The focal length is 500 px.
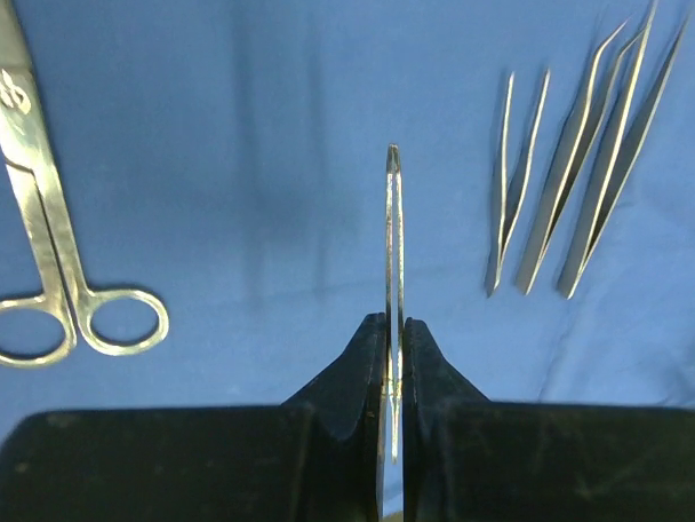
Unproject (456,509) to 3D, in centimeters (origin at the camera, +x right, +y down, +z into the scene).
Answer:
(0.7, 1.6, 3.0)

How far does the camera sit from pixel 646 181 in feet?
0.71

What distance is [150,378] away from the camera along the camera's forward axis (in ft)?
0.63

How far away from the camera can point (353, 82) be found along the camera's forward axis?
149 millimetres

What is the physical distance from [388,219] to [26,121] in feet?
0.35

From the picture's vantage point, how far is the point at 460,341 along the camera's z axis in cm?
23.9

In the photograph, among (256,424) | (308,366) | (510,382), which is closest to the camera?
(256,424)

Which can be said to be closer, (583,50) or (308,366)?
(583,50)

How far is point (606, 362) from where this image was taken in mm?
301

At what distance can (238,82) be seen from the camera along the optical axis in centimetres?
14.0

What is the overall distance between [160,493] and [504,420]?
0.074ft

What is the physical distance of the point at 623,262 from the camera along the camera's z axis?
0.801 feet

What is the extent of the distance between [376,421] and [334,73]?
0.11 metres

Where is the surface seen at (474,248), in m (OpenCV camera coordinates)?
(0.054, -0.005, 0.206)

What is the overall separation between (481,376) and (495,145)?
0.446 ft

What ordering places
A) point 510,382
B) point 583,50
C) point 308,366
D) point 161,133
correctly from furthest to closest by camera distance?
point 510,382 > point 308,366 > point 583,50 > point 161,133

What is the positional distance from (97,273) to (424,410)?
0.12 metres

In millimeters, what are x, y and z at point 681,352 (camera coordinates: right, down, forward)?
(244, 66, 334)

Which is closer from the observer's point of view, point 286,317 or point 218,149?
point 218,149

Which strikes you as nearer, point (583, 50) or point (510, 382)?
point (583, 50)

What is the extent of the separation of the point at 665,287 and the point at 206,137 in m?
0.27

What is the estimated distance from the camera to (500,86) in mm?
165

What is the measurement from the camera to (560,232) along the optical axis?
21.7 centimetres
